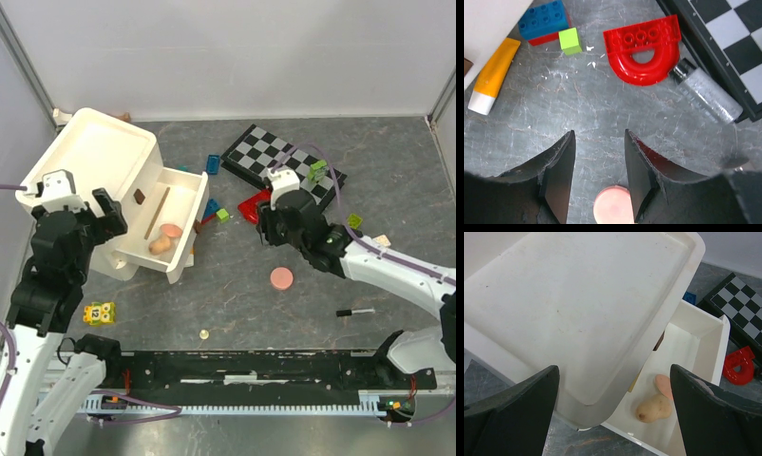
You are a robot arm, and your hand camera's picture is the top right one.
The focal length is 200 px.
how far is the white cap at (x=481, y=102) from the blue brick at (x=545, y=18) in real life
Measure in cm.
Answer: 14.5 centimeters.
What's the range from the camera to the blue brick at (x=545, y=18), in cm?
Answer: 25.4 centimeters.
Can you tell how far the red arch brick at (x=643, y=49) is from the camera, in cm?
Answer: 26.5 centimeters.
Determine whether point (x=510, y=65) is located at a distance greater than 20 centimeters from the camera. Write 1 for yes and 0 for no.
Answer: 1
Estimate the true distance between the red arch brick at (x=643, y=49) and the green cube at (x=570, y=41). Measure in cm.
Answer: 9.6 centimeters.
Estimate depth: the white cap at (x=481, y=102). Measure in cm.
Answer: 27.1 centimeters.
